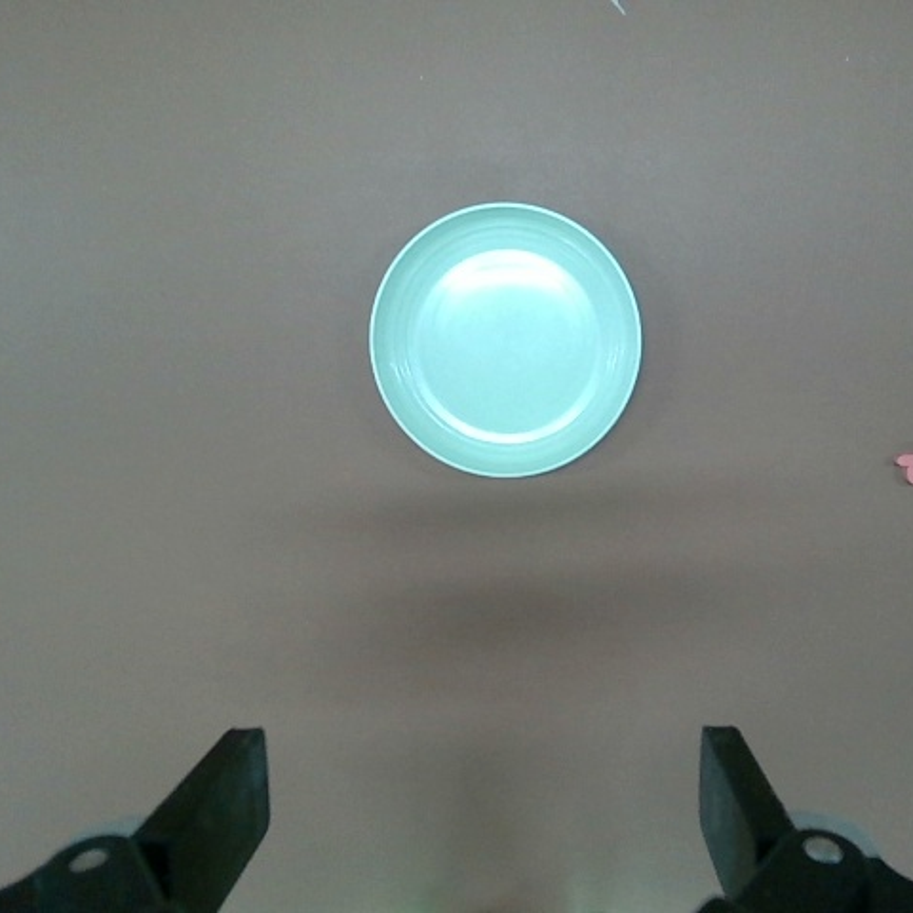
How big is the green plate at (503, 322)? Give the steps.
Real size ≈ 19.6 cm
Edge pixels: (505, 204), (505, 476)
Size in pixels = 476 − 204 = 272 px
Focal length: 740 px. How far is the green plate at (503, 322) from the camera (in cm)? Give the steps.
Depth = focal length × real size / size in pixels = 740 × 19.6 / 272 = 53.3 cm
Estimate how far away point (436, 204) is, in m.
0.54
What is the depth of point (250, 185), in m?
0.54
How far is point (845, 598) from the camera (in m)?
0.59
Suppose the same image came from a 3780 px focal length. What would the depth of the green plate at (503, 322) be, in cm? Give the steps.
Depth = focal length × real size / size in pixels = 3780 × 19.6 / 272 = 272.4 cm
